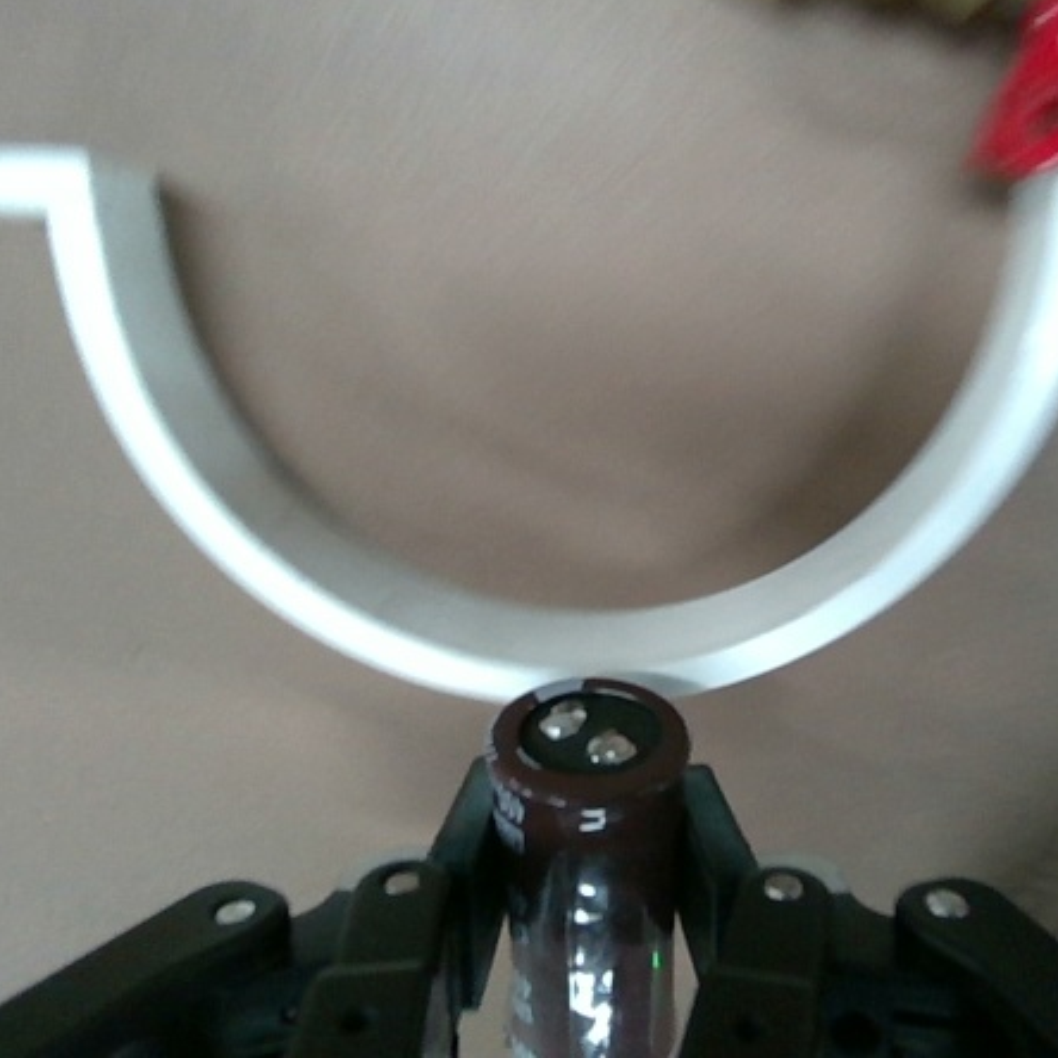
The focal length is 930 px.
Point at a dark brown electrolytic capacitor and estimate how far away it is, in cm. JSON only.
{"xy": [584, 754], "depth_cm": 13.5}
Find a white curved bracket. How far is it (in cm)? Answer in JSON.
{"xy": [394, 618], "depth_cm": 17.0}
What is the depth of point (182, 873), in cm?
20.5
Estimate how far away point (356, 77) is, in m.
0.157
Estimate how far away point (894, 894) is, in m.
0.197
